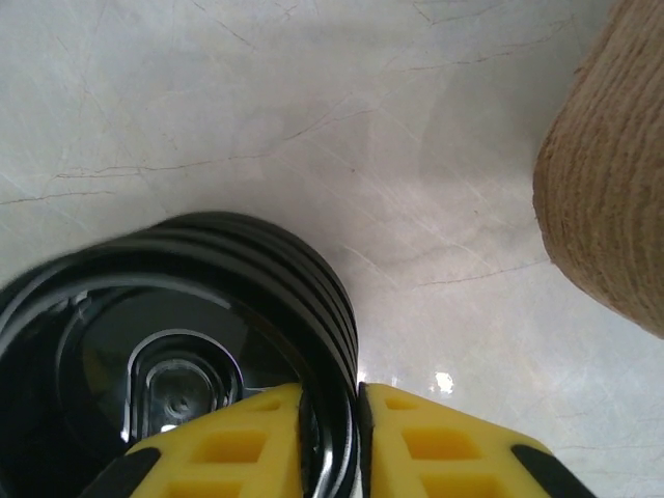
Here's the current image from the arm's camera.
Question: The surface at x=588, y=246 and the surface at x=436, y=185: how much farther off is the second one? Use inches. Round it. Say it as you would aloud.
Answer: Two inches.

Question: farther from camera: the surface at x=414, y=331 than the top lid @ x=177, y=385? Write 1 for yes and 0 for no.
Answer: 1

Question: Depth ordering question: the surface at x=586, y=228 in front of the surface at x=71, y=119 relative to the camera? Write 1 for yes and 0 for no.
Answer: 1

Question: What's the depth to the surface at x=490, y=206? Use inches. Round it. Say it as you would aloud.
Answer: Six inches.

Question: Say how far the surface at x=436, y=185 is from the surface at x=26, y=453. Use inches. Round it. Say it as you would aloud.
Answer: Six inches.

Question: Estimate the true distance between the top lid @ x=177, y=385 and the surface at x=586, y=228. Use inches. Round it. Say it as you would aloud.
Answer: Four inches.

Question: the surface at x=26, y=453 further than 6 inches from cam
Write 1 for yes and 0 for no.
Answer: 0

